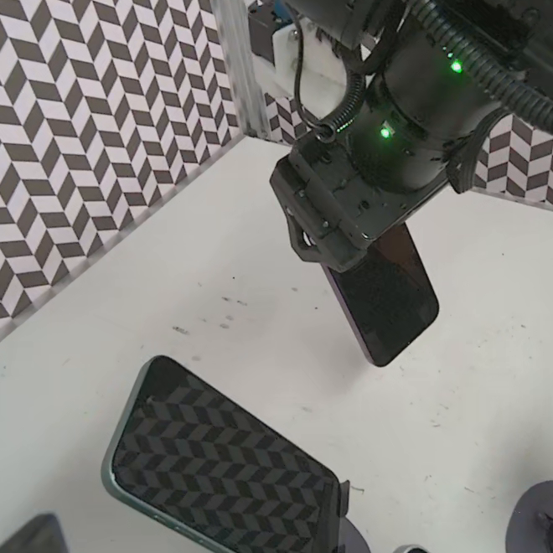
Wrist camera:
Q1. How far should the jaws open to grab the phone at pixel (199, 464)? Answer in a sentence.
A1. The phone at pixel (199, 464) is approximately 7.0 cm in width.

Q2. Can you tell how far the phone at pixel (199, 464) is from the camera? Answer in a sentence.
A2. Looking through the camera, the phone at pixel (199, 464) is about 28.2 cm away.

